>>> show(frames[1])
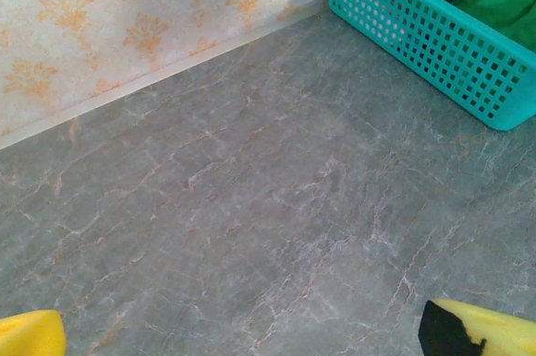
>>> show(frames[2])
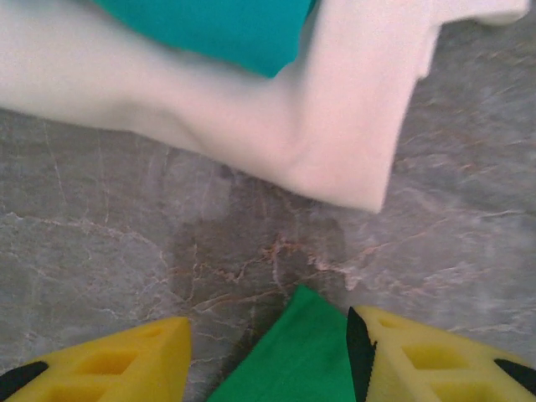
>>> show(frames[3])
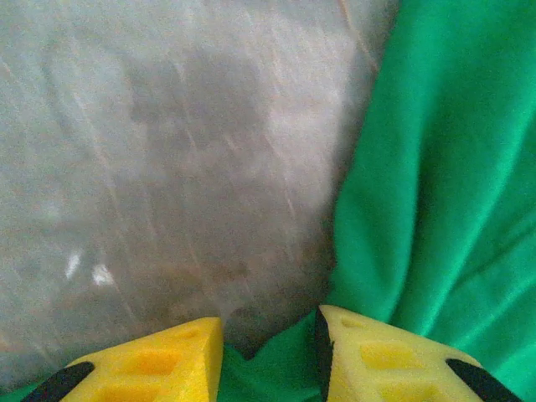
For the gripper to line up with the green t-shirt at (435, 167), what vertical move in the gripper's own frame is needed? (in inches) up by 1.6
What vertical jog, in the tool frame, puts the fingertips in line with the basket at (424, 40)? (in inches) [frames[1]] up by 1.7
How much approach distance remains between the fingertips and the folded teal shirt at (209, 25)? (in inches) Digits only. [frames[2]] 1.2
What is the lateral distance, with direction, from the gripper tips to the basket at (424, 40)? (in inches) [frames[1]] right by 7.6
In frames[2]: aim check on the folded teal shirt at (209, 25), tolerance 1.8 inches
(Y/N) N.
